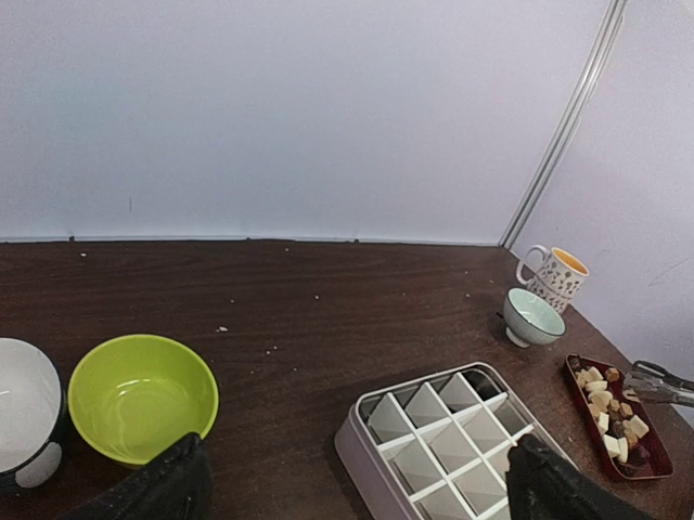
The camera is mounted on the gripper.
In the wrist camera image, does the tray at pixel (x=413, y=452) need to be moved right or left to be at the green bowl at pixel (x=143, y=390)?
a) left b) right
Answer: a)
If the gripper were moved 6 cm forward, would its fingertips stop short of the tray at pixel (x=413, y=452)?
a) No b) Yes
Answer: b)
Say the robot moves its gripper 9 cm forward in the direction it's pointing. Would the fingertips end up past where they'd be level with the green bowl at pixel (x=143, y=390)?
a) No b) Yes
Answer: a)
